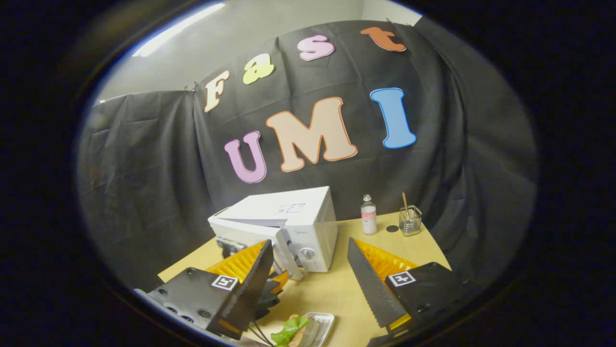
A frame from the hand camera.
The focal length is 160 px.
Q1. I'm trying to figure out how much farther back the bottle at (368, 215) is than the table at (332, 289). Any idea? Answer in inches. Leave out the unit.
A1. 9.0

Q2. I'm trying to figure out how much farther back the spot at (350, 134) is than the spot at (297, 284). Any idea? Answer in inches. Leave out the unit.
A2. 9.3

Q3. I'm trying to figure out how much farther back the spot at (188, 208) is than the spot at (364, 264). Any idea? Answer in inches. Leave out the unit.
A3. 29.3

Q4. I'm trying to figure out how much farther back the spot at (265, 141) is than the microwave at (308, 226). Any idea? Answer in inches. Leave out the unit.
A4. 13.9

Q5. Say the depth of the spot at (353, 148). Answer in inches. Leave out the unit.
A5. 25.0

